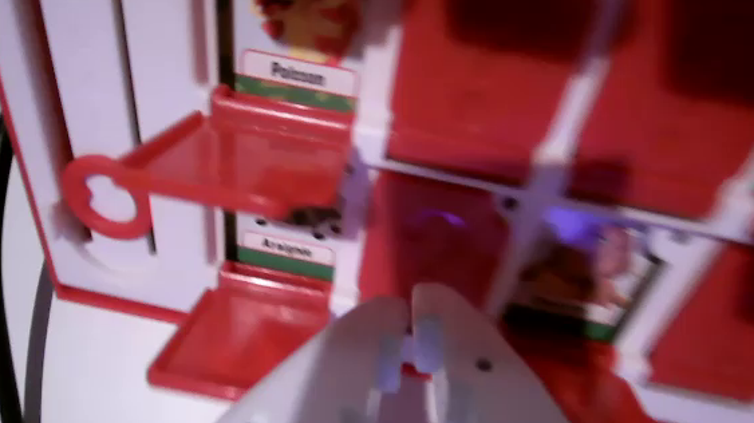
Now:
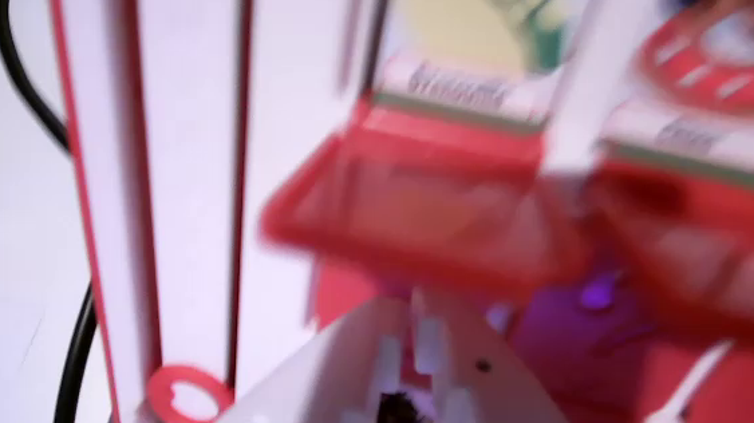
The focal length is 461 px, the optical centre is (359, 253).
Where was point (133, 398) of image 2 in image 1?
[49, 197]
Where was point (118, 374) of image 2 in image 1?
[30, 169]
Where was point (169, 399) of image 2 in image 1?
[87, 199]
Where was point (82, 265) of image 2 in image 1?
hidden
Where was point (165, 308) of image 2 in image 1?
[63, 84]
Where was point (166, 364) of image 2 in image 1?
[77, 157]
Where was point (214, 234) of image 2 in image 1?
out of view
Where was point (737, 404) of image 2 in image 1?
[628, 130]
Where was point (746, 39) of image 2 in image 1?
out of view
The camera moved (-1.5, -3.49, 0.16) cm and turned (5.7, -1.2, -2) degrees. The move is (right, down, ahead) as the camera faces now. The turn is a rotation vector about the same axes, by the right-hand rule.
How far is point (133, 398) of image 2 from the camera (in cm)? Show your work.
In image 1: (49, 197)
Lens distortion: small
Without the rotation = (49, 197) rotated by (-5.7, 1.2, 2) degrees = (67, 233)
Disparity in y = 233 - 398 = -165 px
Pixels from centre = 233 - 253 = -20 px
Depth = (focal length * move down - pixels from centre * move ahead) / disparity = (461 * (-3.49) - (-20) * 0.16) / (-165) = (-1608.89 - (-3.2)) / (-165) = -1605.69 / (-165) = 9.7 cm
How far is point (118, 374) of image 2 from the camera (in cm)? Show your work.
In image 1: (30, 169)
Lens distortion: small
Without the rotation = (30, 169) rotated by (-5.7, 1.2, 2) degrees = (51, 206)
Disparity in y = 206 - 374 = -168 px
Pixels from centre = 206 - 253 = -47 px
Depth = (focal length * move down - pixels from centre * move ahead) / disparity = (461 * (-3.49) - (-47) * 0.16) / (-168) = (-1608.89 - (-7.52)) / (-168) = -1601.37 / (-168) = 9.5 cm
